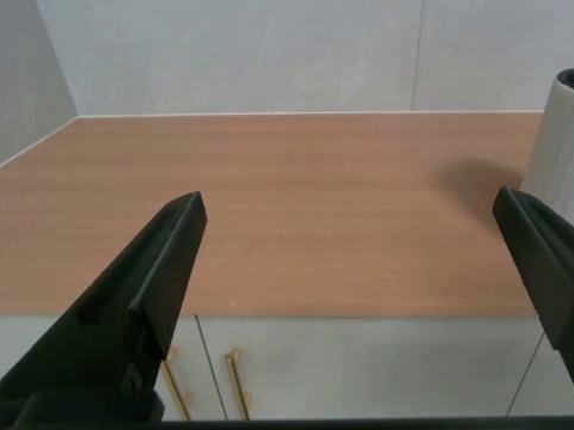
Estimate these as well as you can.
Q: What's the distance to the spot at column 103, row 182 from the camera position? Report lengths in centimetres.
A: 61.8 cm from the camera.
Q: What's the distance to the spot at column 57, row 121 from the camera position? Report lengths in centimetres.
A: Somewhere near 83.2 cm.
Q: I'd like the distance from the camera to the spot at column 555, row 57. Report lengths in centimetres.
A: 74.6 cm from the camera.
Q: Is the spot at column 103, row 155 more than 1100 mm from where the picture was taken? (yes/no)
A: no
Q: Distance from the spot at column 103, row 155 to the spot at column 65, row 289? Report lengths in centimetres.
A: The distance is about 35.4 cm.
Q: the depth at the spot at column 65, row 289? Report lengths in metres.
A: 0.418 m or so.
